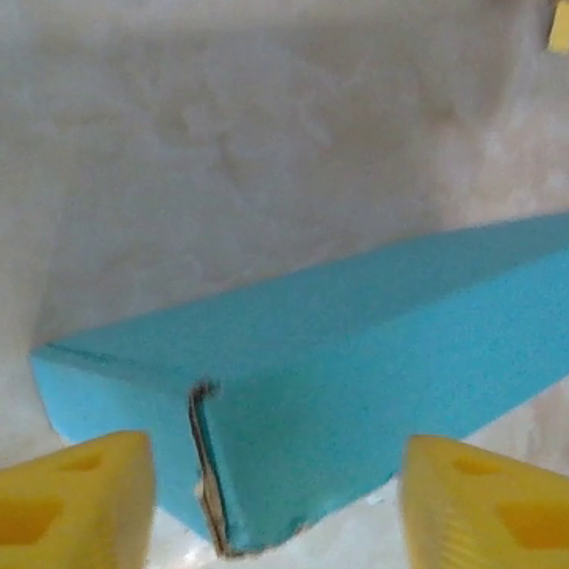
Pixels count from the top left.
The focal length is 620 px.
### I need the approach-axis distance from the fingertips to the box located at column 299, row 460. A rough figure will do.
1 centimetre

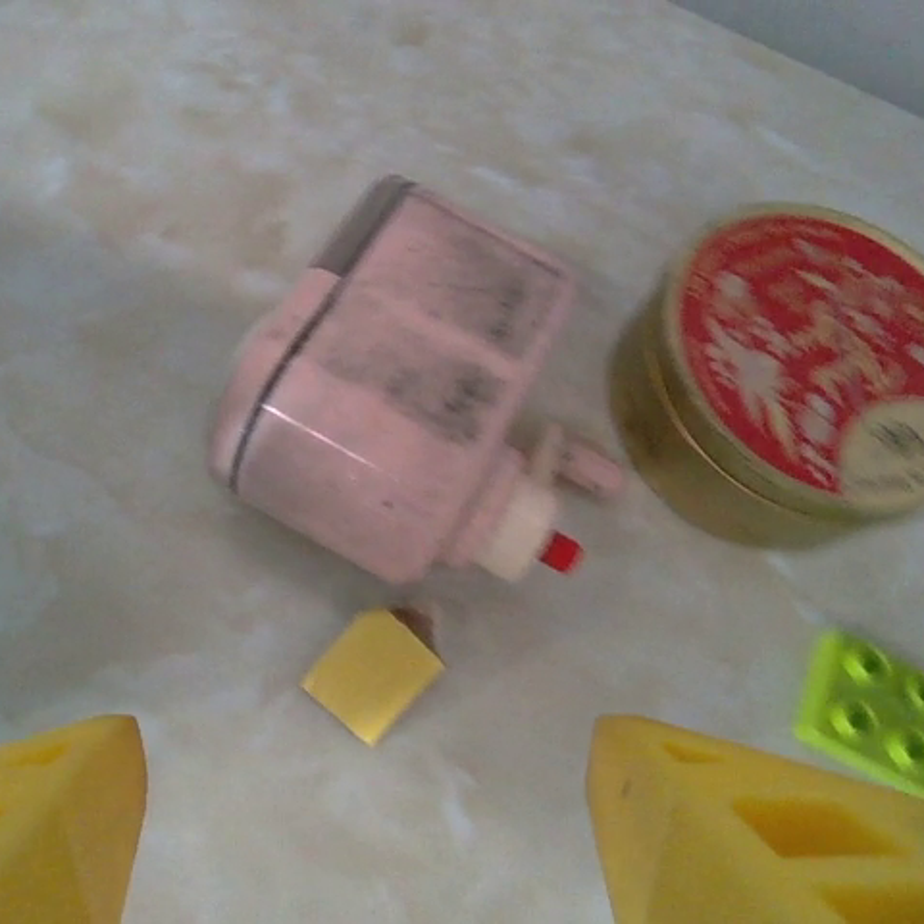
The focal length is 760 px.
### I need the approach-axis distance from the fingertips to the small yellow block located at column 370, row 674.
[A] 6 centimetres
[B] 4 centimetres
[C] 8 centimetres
C

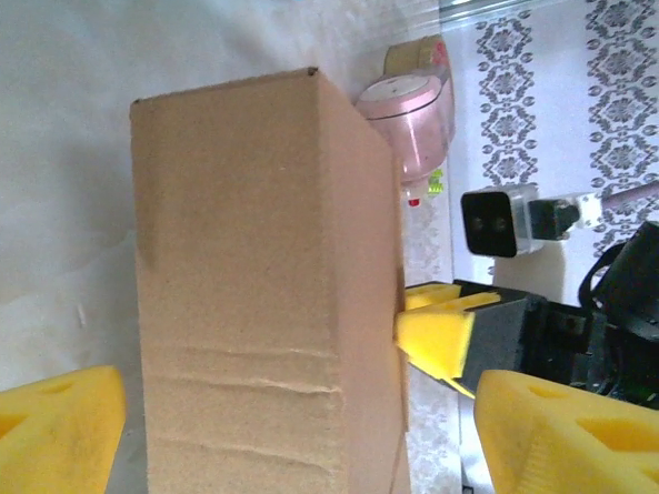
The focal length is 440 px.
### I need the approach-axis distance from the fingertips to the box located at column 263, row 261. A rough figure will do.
2 centimetres

